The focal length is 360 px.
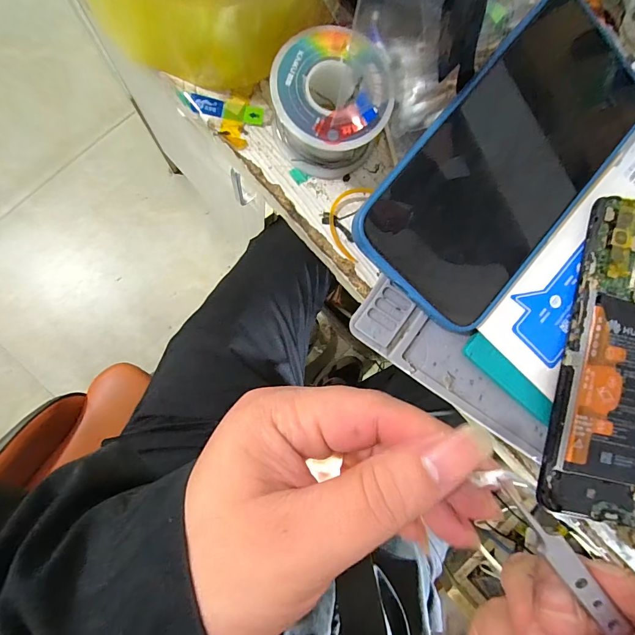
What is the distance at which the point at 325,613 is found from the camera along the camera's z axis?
241mm

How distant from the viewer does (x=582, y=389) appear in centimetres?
17.9

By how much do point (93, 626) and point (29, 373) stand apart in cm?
95.8

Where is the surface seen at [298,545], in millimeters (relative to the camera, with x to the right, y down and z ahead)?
(-5, 66, 105)

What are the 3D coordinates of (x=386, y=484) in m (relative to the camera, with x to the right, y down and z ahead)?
(0.021, 0.051, 0.111)

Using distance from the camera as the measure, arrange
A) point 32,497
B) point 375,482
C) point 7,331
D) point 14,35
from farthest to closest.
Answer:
point 14,35 → point 7,331 → point 32,497 → point 375,482

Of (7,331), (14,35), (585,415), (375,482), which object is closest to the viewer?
(375,482)

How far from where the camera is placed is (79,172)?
883 mm

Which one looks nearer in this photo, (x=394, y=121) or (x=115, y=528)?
(x=115, y=528)

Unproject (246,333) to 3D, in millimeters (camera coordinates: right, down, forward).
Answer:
(-82, 18, 416)

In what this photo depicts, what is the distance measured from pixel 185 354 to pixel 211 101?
301 millimetres

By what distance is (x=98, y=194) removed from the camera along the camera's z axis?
89.3 cm

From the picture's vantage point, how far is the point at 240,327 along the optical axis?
0.412 meters

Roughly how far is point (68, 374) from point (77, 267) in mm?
256

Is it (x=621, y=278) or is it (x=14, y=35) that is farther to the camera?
(x=14, y=35)

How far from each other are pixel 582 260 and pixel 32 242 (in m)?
1.051

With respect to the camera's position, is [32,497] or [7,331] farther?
[7,331]

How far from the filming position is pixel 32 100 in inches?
34.76

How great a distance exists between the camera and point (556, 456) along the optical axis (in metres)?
0.179

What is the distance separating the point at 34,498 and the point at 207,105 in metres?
0.186

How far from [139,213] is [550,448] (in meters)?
0.990

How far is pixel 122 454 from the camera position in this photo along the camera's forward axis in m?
0.178

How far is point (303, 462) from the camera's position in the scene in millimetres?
128
